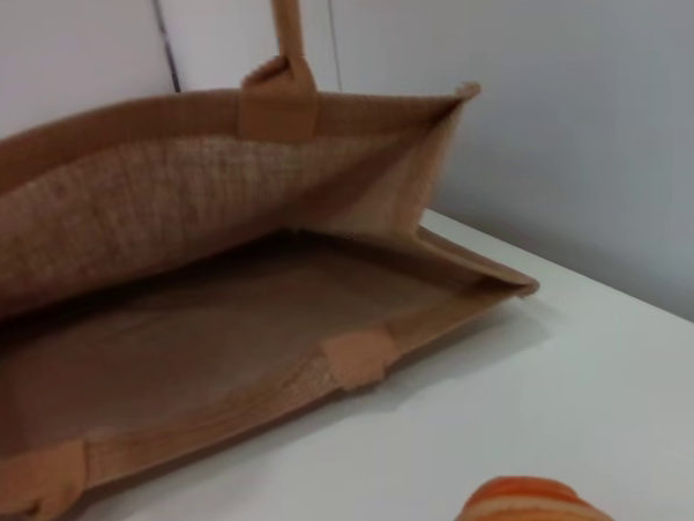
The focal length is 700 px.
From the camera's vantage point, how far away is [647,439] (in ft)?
1.057

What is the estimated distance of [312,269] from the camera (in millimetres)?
479

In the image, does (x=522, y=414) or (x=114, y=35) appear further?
(x=114, y=35)

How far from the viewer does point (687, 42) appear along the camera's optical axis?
1.200 feet

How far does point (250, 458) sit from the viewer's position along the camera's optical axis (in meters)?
0.343

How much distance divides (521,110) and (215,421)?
282 millimetres

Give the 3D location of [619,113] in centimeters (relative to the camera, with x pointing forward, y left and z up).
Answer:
(41.3, -16.1, 8.7)

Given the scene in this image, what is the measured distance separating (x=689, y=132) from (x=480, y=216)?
0.187 meters

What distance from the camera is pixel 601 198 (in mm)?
448

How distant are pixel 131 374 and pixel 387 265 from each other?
0.175 metres

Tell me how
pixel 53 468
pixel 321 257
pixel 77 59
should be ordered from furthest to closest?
1. pixel 77 59
2. pixel 321 257
3. pixel 53 468

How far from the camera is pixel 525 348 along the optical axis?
390 mm

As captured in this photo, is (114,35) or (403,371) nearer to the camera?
(403,371)

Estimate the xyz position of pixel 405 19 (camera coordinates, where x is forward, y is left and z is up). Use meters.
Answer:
(0.522, -0.044, 0.180)

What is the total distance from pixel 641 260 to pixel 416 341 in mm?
170

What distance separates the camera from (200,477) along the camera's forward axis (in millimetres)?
336

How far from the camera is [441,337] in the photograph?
1.333 ft
